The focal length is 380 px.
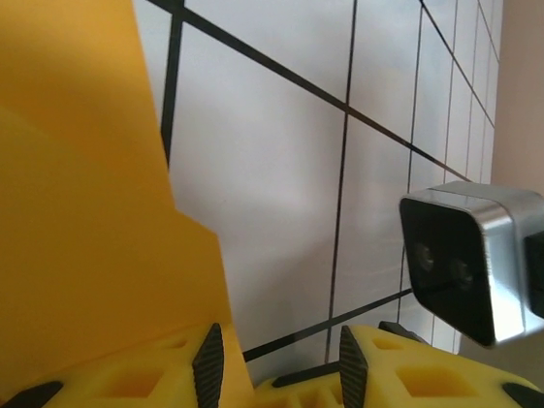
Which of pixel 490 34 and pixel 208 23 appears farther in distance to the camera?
pixel 490 34

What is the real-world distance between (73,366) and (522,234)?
0.106m

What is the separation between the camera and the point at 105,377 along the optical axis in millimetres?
67

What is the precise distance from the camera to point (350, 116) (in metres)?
0.182

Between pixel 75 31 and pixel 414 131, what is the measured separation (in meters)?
0.230

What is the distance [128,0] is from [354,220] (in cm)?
14.1

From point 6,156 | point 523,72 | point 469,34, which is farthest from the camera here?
point 523,72

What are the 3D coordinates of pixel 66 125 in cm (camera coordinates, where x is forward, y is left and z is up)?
(7.8, 4.2, 1.6)

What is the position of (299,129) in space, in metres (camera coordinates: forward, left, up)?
(0.147, -0.010, 0.029)

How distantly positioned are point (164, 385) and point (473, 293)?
0.287 feet

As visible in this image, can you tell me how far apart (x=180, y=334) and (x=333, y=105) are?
0.395 ft

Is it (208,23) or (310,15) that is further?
(310,15)

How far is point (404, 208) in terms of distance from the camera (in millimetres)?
134

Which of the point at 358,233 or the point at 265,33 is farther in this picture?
the point at 358,233

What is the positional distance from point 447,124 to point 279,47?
254mm

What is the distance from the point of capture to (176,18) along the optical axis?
0.324 feet

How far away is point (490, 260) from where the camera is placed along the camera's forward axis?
9.9cm

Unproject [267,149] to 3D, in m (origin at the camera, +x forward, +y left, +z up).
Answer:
(0.132, 0.002, 0.019)

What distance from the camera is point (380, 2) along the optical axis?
0.203 m

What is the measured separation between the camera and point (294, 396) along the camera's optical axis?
12.3cm

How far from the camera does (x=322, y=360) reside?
0.174 meters

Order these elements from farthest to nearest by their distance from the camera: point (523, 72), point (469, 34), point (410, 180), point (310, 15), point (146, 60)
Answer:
point (523, 72), point (469, 34), point (410, 180), point (310, 15), point (146, 60)

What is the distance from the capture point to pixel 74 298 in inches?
3.02
